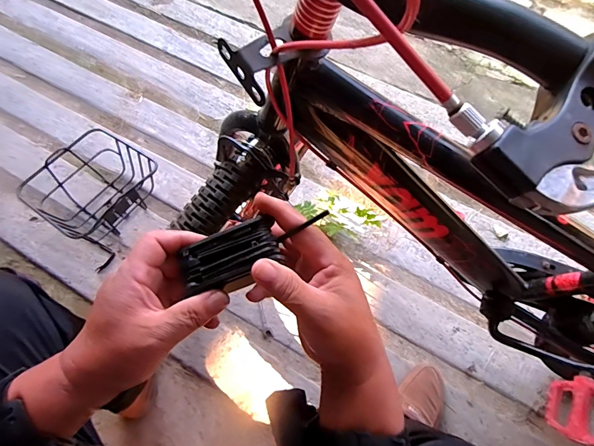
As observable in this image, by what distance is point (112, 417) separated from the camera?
2.658ft

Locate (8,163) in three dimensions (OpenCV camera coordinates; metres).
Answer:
(-0.882, -0.182, 1.126)

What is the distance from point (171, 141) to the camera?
44.14 inches

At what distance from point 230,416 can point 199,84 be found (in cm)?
98.2

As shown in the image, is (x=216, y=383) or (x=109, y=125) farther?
(x=109, y=125)

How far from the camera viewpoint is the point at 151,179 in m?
1.03

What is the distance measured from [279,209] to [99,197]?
2.991ft

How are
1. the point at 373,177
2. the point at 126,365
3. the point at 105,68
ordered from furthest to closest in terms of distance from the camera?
the point at 105,68, the point at 373,177, the point at 126,365

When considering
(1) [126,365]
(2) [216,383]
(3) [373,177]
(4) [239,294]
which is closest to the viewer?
(1) [126,365]

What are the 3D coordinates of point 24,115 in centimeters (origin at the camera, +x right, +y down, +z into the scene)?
(-87.7, -34.6, 118.2)

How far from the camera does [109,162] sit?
104.9cm

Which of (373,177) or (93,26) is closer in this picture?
(373,177)

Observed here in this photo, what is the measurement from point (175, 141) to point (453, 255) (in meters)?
0.90

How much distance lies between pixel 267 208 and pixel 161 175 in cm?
84.4

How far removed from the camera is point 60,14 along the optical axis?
1.33 metres

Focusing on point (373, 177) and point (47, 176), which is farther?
point (47, 176)

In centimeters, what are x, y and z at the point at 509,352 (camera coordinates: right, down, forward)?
(47.9, 29.1, 82.7)

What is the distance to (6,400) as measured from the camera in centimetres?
26.3

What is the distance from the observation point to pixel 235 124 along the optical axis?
1.658ft

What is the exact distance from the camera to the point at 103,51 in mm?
1256

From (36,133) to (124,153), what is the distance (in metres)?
0.36

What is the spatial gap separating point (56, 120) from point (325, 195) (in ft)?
3.01

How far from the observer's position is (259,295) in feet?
1.06
